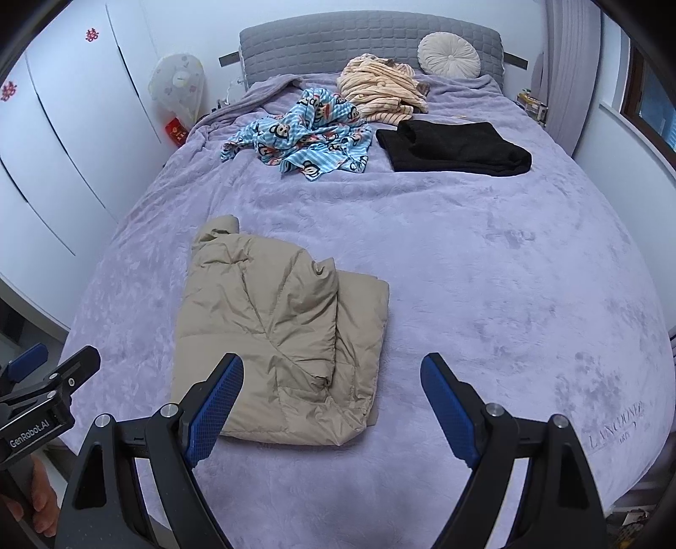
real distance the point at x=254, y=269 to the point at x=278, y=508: 34 cm
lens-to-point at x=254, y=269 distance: 34 cm
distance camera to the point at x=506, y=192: 53 cm
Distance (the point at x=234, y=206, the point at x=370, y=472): 64 cm
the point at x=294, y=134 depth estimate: 65 cm
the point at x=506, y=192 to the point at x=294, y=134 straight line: 61 cm
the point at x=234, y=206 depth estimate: 62 cm
